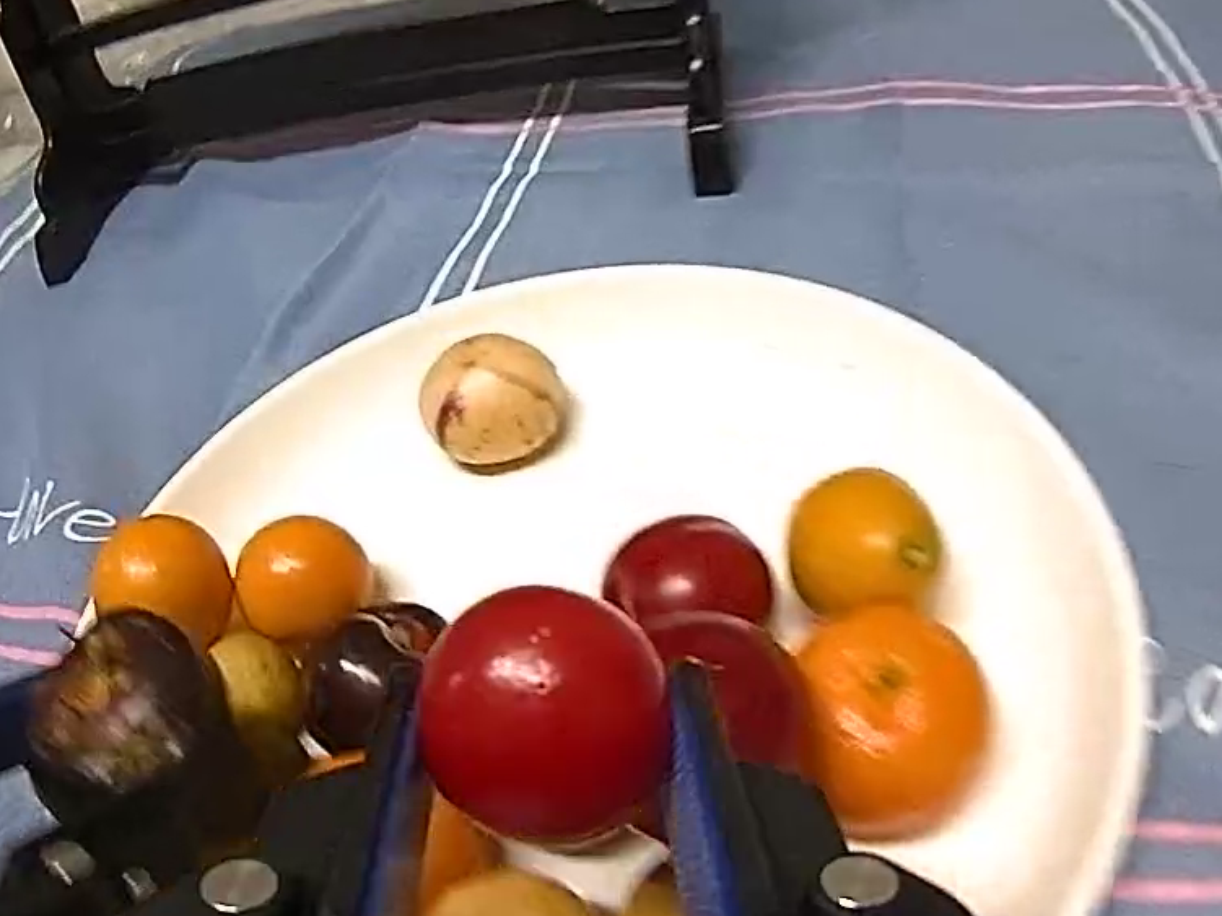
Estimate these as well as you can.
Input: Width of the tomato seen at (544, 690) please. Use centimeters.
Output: approximately 2.8 cm
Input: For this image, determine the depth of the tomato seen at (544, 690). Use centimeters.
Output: approximately 10.6 cm
